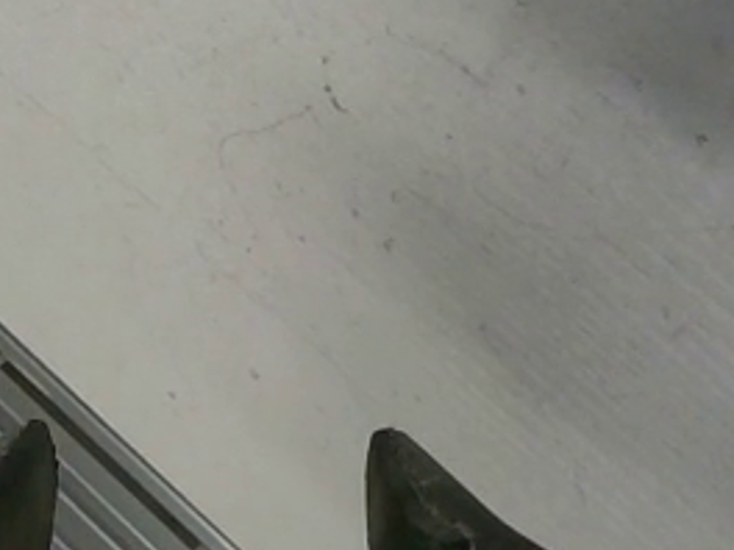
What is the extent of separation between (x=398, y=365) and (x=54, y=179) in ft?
0.368

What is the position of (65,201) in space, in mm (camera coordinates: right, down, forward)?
(-83, -20, 296)

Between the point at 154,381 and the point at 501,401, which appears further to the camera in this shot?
the point at 154,381

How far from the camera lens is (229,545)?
1.088 ft

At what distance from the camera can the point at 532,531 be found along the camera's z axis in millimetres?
254

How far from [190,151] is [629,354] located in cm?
11.1

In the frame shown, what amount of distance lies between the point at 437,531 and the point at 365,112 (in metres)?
0.133

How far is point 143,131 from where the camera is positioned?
0.265m

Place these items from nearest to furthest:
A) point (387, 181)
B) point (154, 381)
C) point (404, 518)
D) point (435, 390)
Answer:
point (404, 518) < point (387, 181) < point (435, 390) < point (154, 381)

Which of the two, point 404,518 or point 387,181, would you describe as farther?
point 387,181

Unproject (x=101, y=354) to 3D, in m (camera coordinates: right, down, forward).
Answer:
(-0.080, 0.024, 0.322)

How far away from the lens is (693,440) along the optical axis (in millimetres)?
218

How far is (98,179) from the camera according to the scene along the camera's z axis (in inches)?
11.17

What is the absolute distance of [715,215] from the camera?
0.194 meters

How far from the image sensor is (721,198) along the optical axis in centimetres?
19.2

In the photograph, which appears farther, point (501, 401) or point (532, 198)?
point (501, 401)

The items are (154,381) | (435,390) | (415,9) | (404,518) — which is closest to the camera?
(404,518)

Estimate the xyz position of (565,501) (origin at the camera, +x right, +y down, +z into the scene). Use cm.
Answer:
(4.3, 5.0, 24.4)

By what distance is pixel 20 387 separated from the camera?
370mm

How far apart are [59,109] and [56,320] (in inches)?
3.01

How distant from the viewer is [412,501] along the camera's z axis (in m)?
0.115

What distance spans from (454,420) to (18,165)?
0.143 m

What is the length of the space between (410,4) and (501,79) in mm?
22
